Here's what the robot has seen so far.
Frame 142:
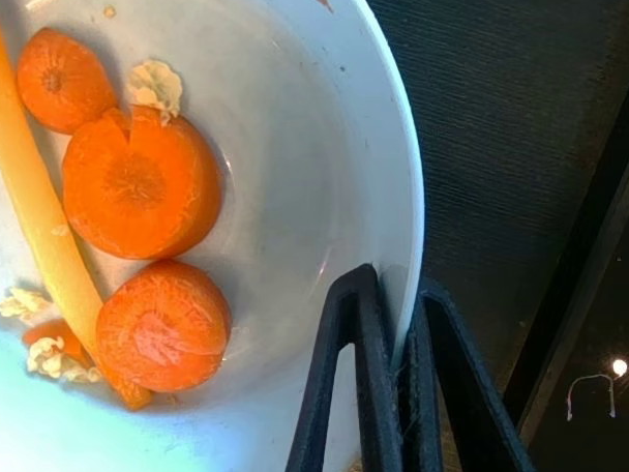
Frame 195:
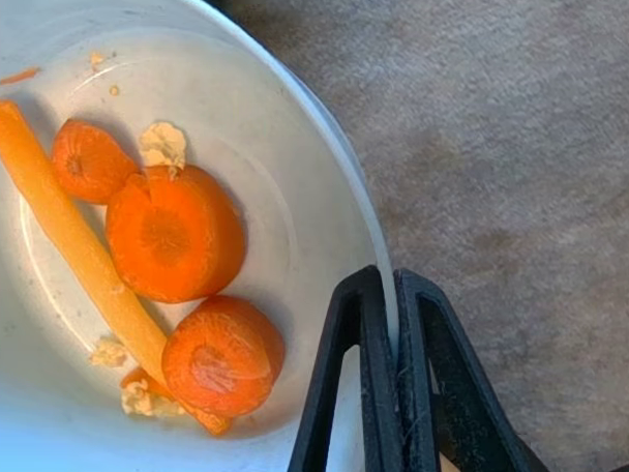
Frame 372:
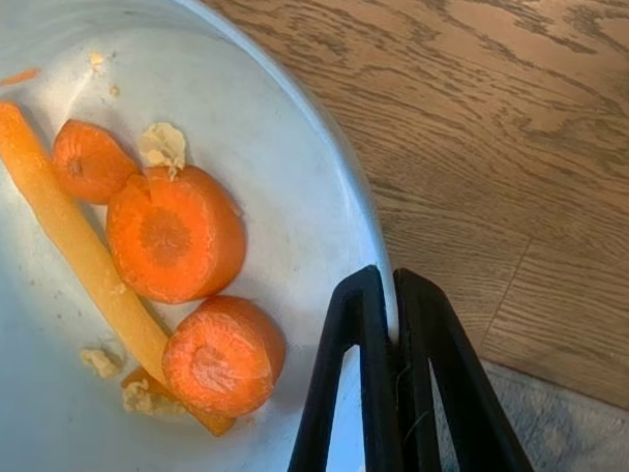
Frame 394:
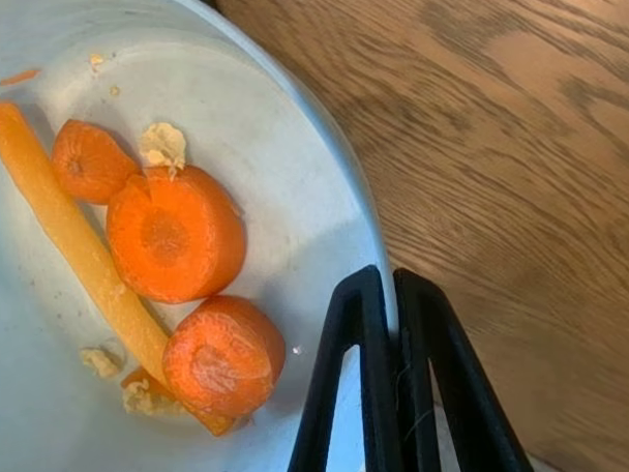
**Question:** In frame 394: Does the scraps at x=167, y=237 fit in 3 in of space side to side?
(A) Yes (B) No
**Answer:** A

